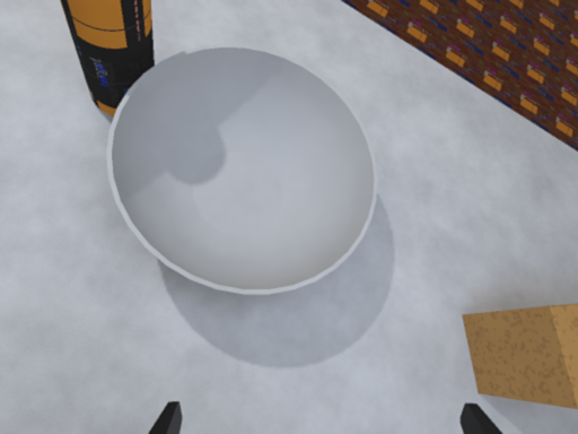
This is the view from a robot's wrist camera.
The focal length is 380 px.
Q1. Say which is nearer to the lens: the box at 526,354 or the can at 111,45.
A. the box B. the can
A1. B. the can

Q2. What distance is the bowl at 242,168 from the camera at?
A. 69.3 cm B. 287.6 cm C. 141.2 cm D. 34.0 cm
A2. D. 34.0 cm

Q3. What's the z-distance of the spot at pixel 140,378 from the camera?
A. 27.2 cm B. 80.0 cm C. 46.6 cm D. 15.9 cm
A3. A. 27.2 cm

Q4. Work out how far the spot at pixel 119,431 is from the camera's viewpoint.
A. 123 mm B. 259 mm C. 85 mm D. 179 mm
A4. B. 259 mm

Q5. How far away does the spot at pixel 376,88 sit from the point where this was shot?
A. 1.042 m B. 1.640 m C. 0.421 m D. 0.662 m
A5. C. 0.421 m

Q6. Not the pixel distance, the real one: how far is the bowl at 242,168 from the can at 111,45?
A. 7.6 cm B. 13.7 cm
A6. B. 13.7 cm

